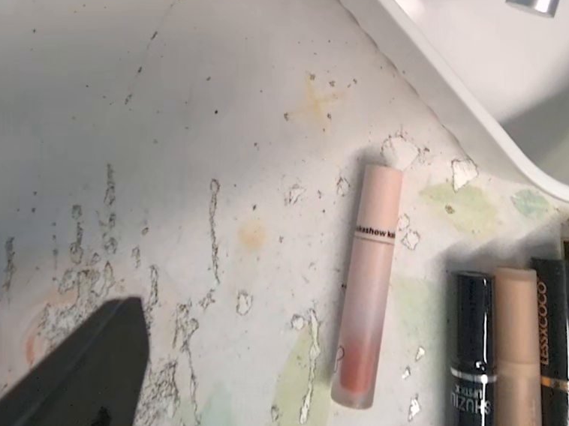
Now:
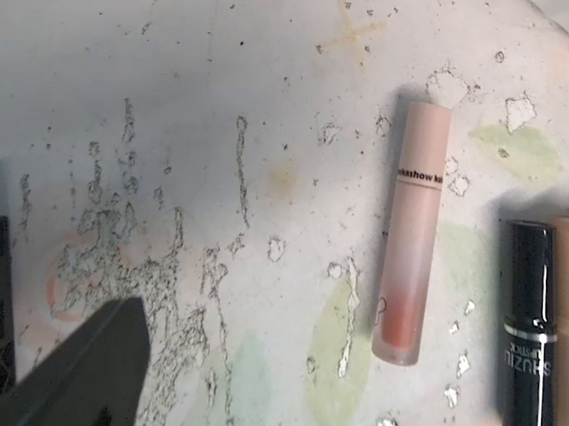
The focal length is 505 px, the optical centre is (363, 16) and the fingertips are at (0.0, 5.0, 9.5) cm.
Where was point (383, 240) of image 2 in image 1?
[342, 292]
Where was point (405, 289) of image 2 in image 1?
[362, 337]
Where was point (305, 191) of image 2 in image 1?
[272, 248]
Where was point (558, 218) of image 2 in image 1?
[497, 268]
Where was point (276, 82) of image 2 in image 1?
[247, 148]
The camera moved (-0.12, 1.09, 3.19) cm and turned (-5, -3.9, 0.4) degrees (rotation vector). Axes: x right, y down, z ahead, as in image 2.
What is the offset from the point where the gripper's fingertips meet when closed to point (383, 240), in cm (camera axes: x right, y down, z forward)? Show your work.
Match in image 1: (342, 292)
Lens distortion: small
With the camera's turn undone = (342, 292) rotated by (5, 3.9, -0.4) degrees = (378, 237)
Shift in x = 378 - 383 = -5 px, too small to triangulate
Depth by eye: about 21.4 cm
Right of the camera: about 0.8 cm
Down from the camera: about 8.8 cm
From the fingertips = (right, down, depth) - fingertips = (0.8, 8.8, 21.4) - (0.0, 5.0, 9.5) = (0.8, 3.8, 11.9) cm
Would closing now pinch that exact spot? no
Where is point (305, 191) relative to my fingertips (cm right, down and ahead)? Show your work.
Match in image 1: (272, 248)
Lens distortion: small
With the camera's turn undone = (272, 248) rotated by (5, 3.9, -0.4) degrees = (311, 195)
Shift in x = 311 - 305 = 6 px, too small to triangulate
Depth by eye: about 21.3 cm
Right of the camera: about -2.4 cm
Down from the camera: about 6.9 cm
From the fingertips = (right, down, depth) - fingertips = (-2.4, 6.9, 21.3) - (0.0, 5.0, 9.5) = (-2.4, 1.9, 11.8) cm
Would closing now pinch that exact spot? no
